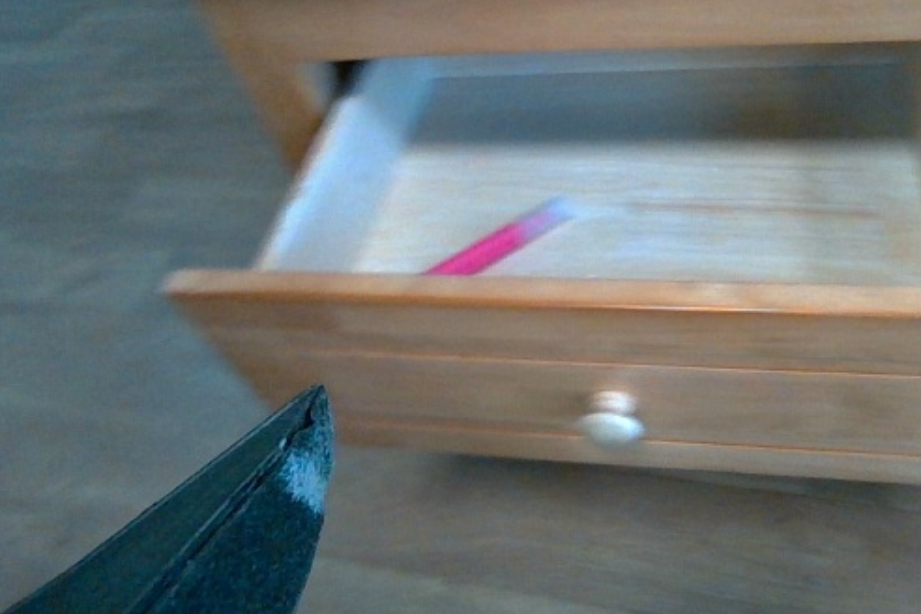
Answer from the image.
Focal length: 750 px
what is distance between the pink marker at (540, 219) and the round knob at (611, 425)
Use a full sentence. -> The real-world distance between the pink marker at (540, 219) and the round knob at (611, 425) is approximately 15.6 cm.
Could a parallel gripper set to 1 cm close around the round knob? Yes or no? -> No
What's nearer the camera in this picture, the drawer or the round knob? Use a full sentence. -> Of the drawer and the round knob, nearest the camera position is the round knob.
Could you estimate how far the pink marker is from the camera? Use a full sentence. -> The distance from the camera to the pink marker comes out to 44.5 cm.
